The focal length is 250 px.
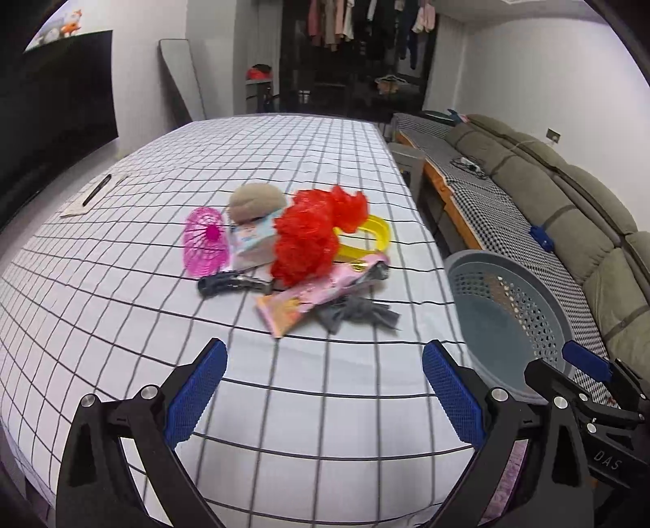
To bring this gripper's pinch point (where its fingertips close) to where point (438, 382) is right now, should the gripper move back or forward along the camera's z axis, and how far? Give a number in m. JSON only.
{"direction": "back", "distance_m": 0.038}

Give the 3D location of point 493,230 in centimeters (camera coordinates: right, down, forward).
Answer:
(74.4, -18.4, 91.0)

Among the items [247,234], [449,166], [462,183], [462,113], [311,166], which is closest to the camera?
[247,234]

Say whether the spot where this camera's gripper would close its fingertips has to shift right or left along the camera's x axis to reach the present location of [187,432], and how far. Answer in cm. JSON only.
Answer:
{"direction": "left", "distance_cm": 4.7}

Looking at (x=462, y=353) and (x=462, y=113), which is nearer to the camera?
(x=462, y=353)

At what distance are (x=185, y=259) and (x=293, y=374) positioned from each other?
15.0cm

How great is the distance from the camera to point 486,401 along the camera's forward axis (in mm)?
64

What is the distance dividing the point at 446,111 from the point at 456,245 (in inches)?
111.03

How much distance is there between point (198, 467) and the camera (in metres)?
0.11

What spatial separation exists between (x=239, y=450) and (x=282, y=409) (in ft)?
0.14

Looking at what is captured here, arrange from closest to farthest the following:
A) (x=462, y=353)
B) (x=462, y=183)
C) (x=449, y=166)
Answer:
(x=462, y=353)
(x=462, y=183)
(x=449, y=166)

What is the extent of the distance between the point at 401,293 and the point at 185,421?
8.42 inches

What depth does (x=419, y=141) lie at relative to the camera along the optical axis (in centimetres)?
201.7

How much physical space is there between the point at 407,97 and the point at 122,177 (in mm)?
3730

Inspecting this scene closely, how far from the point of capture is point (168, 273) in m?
0.23

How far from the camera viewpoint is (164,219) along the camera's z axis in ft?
0.98

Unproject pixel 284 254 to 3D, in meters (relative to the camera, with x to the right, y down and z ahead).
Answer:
(-0.029, -0.013, 0.179)

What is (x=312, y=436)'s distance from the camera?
0.456 feet

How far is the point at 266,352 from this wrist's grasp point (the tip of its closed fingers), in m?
0.07

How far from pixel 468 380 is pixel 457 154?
248.3 cm

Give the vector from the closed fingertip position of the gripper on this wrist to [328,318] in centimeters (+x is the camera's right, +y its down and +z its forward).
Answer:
(0.3, 0.3, 6.9)

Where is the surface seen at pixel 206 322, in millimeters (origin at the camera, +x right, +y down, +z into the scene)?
(-101, 43, 194)

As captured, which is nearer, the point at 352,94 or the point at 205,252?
the point at 205,252

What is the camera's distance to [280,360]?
178mm

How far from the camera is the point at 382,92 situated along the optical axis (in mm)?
2569

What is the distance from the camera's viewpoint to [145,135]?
1358mm

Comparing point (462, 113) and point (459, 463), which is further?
point (462, 113)
